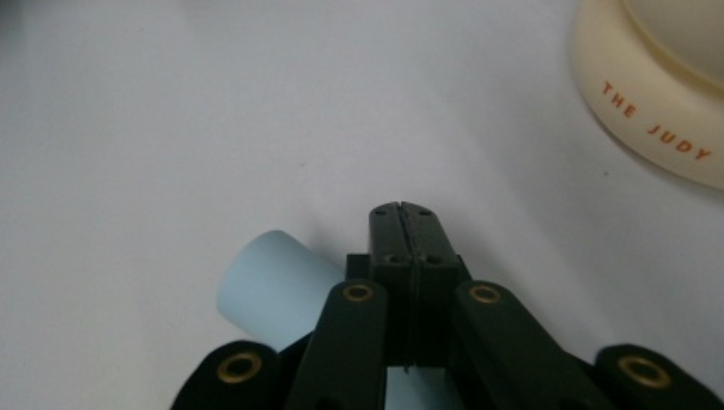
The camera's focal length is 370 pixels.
Has the spot at pixel <274, 58> got more than 2.7in of space between it and the camera?
yes
Given the spot at pixel <291, 55> and the handle at pixel <274, 286>, return the one closer to the camera.
handle at pixel <274, 286>
How far is the spot at pixel <695, 74> from me, looking through this camera, in inches? No need to be exact. Number only.
3
What's the spatial distance between the handle at pixel <274, 286> and the spot at pixel <704, 270>, in inches? No need to be exact. Number only.
5
Guess how far the spot at pixel <704, 270> is from the lens. Report lengths in inches. No need to be exact. Number only.
4
Determine the distance from the spot at pixel <552, 55> to the spot at pixel <291, 55>. Report lengths in inches. No need to be exact. Number only.
4
depth of the spot at pixel <157, 183>
Report lengths in inches. No need to be exact. Number only.
6
